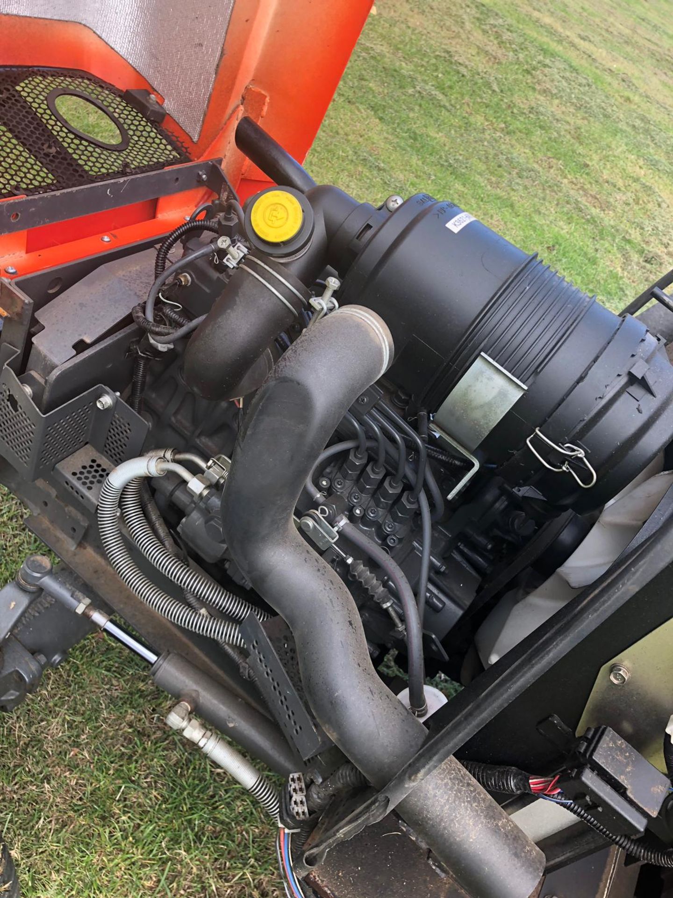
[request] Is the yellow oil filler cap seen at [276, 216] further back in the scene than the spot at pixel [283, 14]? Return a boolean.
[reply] false
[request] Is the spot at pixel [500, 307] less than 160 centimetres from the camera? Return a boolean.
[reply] true
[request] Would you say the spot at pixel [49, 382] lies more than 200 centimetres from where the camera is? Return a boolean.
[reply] false
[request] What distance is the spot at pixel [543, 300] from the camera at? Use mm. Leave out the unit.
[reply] 960
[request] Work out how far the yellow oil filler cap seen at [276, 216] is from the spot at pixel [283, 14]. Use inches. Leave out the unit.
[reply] 16.9
